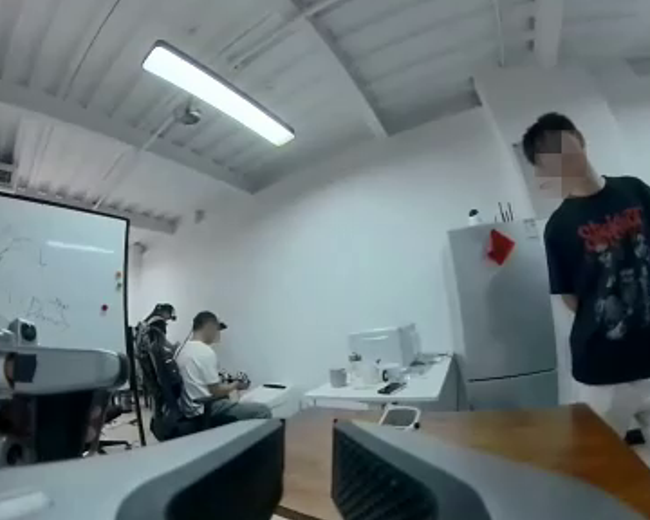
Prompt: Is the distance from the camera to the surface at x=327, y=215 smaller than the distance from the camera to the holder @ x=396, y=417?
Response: No

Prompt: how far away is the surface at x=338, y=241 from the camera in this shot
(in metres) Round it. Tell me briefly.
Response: Maybe 2.6 meters.

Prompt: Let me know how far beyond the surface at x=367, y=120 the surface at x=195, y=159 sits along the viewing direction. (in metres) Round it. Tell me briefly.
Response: By about 0.4 meters.

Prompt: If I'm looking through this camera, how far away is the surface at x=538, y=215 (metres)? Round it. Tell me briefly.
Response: Estimated at 1.6 meters.

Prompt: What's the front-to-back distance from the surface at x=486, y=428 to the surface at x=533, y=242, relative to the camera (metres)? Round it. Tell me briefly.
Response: 0.7 meters farther.

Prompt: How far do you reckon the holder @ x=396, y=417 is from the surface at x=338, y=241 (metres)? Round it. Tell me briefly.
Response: Best guess: 2.0 meters.

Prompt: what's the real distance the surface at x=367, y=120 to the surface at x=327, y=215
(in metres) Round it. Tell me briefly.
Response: 1.0 meters or so.

